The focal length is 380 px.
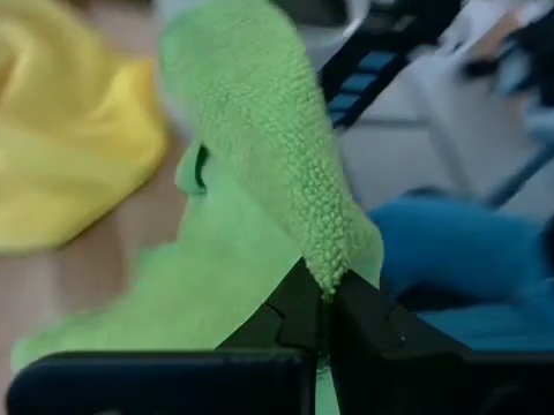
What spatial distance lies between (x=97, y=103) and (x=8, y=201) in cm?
10.0

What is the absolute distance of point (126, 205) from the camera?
0.259 metres

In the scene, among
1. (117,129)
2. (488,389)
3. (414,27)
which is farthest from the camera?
(414,27)

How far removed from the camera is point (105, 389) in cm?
3.5

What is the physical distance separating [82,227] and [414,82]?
2047 millimetres

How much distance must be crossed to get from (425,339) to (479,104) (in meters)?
2.319

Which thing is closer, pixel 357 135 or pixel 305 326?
pixel 305 326

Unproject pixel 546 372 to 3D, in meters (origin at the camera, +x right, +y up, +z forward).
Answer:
(0.025, -0.016, 0.034)

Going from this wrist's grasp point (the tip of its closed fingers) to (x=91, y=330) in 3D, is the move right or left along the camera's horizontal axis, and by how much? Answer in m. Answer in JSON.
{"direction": "left", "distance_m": 0.118}

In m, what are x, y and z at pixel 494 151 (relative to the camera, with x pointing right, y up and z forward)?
(1.107, 0.285, 1.855)

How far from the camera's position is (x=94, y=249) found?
0.238 metres

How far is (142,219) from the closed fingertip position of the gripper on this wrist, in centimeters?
18.5

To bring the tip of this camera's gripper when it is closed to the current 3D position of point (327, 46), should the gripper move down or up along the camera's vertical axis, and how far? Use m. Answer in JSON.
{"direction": "up", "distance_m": 0.114}

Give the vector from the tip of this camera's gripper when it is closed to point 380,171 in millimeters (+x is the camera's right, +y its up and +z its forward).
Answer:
(429, 176, 1479)

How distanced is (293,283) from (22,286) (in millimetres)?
198

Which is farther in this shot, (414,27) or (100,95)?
(414,27)

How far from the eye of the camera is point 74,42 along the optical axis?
0.299 m

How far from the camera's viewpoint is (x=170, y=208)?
0.272 metres

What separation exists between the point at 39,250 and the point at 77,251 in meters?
0.020

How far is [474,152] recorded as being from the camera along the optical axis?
5.927 feet

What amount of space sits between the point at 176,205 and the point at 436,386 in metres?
0.251

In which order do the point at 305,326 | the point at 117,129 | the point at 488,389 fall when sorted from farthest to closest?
the point at 117,129 > the point at 305,326 > the point at 488,389

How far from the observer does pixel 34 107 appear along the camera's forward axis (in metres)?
0.261

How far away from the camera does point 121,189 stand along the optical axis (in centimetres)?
25.9

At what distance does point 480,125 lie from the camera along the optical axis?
6.328ft

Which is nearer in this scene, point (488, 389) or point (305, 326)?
point (488, 389)

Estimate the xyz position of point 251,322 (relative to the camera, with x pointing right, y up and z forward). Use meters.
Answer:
(-0.005, -0.020, 0.066)
